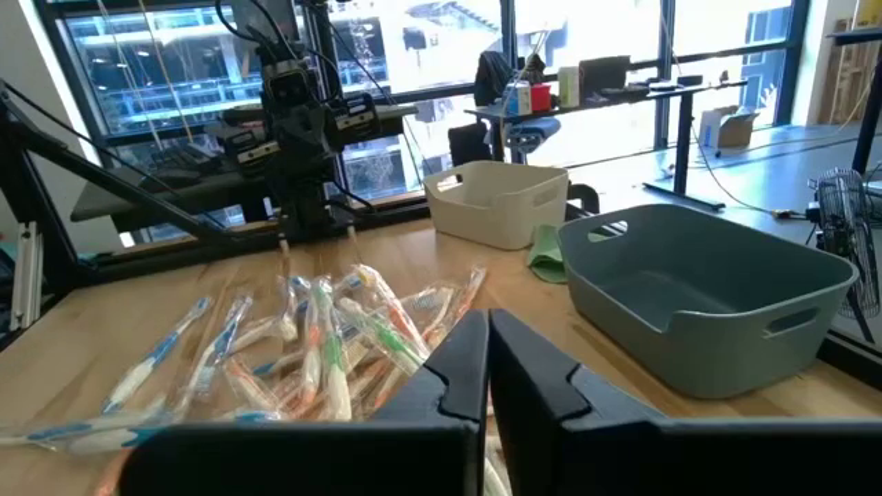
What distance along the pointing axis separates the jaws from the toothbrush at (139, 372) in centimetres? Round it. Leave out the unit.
25
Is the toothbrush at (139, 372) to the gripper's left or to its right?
left
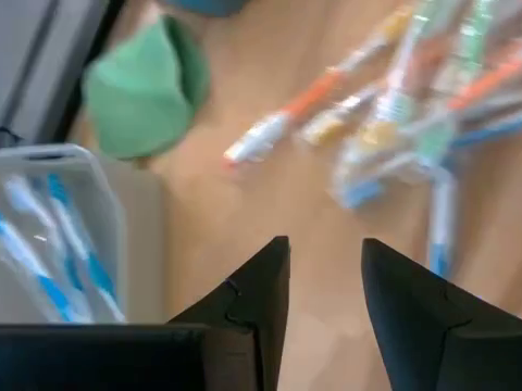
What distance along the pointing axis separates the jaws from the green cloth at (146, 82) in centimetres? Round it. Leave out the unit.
21
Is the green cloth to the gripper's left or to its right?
left
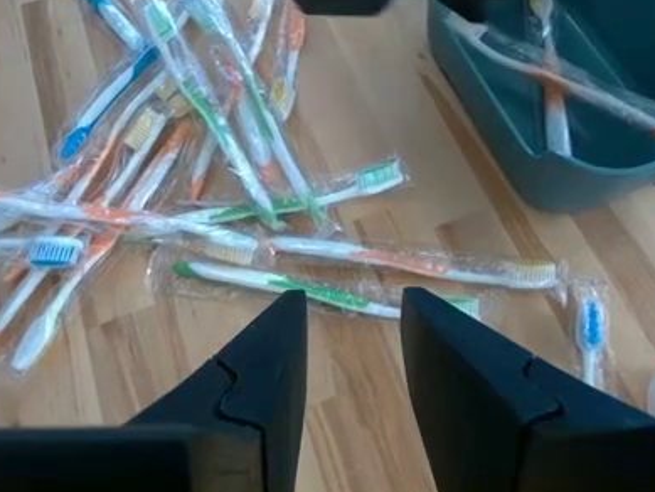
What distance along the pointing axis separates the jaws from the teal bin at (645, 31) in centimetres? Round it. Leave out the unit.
29
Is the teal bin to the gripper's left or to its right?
right
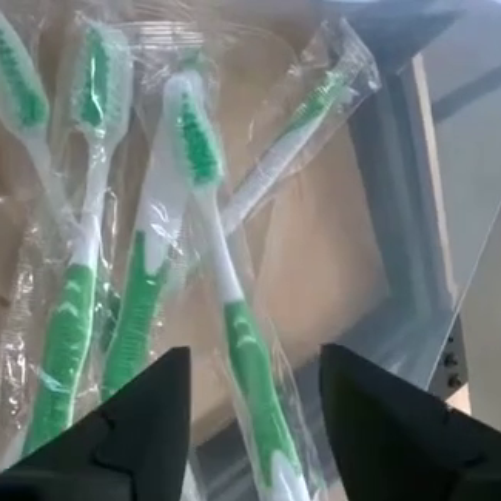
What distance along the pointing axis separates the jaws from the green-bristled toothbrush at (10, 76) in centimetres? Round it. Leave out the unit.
3
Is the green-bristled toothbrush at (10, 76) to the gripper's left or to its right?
left
